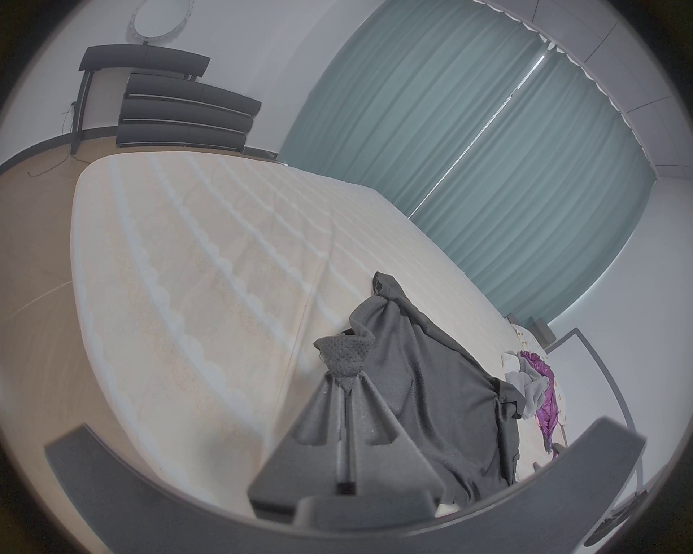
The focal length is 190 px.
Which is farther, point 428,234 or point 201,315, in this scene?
point 428,234

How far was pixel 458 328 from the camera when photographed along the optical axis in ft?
1.480

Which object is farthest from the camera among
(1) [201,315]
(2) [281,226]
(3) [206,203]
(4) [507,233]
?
(4) [507,233]

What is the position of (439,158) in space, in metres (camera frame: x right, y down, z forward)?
(0.749, -0.955, 1.253)

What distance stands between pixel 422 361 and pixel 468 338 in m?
0.302

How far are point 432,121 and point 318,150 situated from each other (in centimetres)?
110.0

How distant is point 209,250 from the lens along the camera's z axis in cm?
19.3

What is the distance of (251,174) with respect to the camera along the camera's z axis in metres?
0.380

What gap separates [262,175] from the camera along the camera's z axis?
1.341 ft

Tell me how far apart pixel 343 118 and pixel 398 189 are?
88.9 centimetres

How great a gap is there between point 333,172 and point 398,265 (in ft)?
5.164

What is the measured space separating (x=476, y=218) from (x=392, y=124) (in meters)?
1.058

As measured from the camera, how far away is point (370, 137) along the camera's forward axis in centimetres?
141.4

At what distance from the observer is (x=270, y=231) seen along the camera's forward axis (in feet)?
0.921

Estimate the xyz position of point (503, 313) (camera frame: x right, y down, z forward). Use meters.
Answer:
(1.476, 0.343, 1.413)

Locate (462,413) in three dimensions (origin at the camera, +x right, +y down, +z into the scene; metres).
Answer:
(0.192, 0.223, 0.233)

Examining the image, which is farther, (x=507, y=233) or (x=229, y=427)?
(x=507, y=233)

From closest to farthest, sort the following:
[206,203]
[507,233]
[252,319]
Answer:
[252,319], [206,203], [507,233]

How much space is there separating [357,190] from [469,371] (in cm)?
92.3

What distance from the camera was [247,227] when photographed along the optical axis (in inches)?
10.14

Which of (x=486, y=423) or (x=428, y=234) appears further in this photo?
(x=428, y=234)

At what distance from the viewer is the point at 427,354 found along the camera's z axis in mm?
278

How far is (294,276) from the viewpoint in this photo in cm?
24.8
